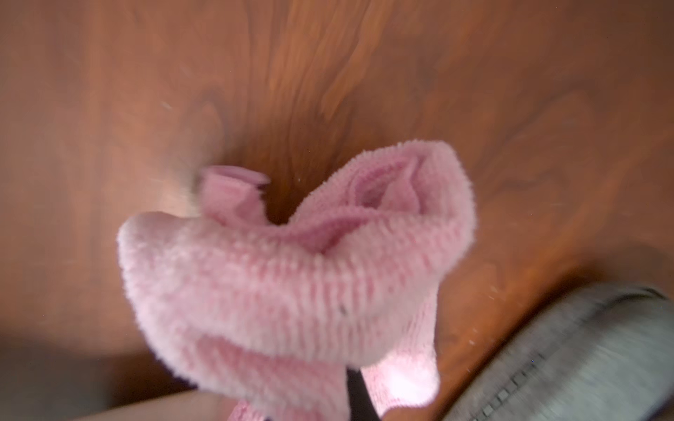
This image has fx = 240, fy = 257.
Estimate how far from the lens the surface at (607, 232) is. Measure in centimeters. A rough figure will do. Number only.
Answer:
12
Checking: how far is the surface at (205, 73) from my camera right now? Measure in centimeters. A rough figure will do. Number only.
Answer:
9
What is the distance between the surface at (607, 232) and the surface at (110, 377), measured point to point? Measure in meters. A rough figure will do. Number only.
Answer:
0.31
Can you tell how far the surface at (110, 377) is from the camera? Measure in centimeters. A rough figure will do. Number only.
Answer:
16
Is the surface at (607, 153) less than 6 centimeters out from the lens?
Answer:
no
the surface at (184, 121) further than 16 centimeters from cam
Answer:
no
